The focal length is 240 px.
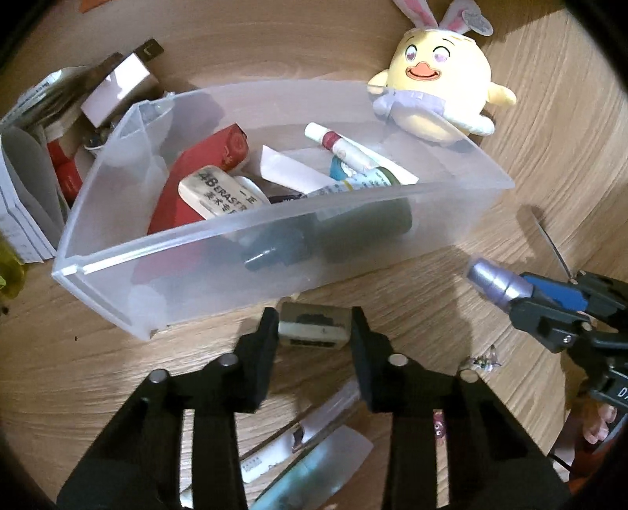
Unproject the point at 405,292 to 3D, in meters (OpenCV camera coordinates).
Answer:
(0.061, 0.026, 0.150)

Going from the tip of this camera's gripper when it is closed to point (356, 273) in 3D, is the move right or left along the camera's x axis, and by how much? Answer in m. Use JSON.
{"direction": "right", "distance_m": 0.027}

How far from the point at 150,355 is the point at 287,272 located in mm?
95

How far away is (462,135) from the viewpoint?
6.08 inches

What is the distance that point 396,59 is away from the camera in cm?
24.1

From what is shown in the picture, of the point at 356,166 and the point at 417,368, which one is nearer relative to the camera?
the point at 417,368

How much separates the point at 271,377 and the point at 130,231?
113 mm

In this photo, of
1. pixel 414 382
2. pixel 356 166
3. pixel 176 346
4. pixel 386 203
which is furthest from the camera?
pixel 356 166

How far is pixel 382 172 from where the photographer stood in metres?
0.120

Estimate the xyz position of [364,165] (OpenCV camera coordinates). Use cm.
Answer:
(3.6, -6.3, 16.3)

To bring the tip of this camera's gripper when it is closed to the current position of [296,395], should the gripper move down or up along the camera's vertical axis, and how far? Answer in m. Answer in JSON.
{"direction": "down", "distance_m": 0.038}

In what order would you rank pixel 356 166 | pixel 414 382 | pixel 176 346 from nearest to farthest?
pixel 414 382
pixel 176 346
pixel 356 166

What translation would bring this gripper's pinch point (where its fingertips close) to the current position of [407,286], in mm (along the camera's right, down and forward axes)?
(63, -12, 22)

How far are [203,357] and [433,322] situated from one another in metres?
0.141

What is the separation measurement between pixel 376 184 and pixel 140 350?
162mm

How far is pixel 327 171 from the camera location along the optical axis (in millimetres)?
212

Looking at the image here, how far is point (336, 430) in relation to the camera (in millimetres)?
91

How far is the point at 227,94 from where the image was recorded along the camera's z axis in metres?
0.156

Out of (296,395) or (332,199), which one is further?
(296,395)

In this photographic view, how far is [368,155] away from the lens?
167 mm

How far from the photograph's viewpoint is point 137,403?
49mm

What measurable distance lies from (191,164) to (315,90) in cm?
12.5

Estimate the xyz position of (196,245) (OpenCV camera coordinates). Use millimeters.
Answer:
(-37, -2, 70)

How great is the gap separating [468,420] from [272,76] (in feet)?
1.179

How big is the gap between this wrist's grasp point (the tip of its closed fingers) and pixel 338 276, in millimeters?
29

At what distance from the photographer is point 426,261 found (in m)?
0.168

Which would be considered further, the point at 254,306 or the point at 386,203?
the point at 254,306
